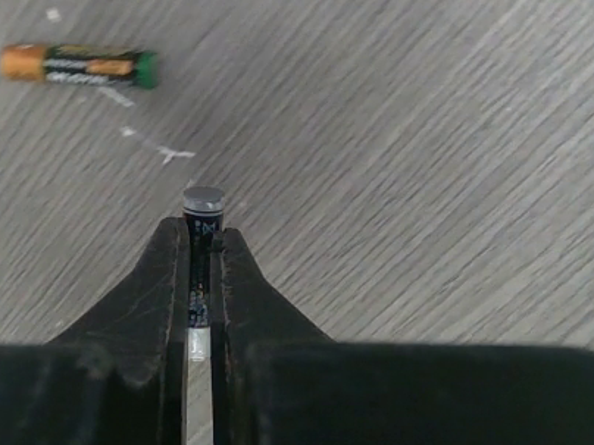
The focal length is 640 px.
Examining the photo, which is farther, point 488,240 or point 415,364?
point 488,240

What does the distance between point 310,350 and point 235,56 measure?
0.137 metres

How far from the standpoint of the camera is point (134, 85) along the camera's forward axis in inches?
6.29

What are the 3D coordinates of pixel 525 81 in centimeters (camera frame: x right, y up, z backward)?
(5.4, 3.4, -15.7)

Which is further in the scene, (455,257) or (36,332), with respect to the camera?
(36,332)

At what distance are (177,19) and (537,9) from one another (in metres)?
0.088

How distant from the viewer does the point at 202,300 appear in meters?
0.106

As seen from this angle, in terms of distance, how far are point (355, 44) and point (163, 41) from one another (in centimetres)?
5.0

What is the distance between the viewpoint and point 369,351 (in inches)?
1.43

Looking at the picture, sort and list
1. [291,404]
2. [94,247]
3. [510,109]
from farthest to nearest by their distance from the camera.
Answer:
[94,247] > [510,109] > [291,404]

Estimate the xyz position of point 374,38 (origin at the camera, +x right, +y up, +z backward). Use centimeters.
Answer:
(1.9, 4.6, -15.8)

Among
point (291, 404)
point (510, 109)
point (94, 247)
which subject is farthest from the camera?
point (94, 247)

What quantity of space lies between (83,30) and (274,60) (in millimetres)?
53

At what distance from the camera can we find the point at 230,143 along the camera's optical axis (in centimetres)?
16.9

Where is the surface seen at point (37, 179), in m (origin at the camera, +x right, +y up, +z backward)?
(-0.076, 0.012, -0.178)

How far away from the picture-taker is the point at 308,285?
0.583 ft

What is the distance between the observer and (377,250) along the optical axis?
173 mm

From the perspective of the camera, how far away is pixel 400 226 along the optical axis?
0.170 metres

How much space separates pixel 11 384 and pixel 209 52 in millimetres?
141

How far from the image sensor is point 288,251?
17.6cm

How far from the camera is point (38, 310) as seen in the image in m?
0.190

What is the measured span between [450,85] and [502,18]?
0.019 meters
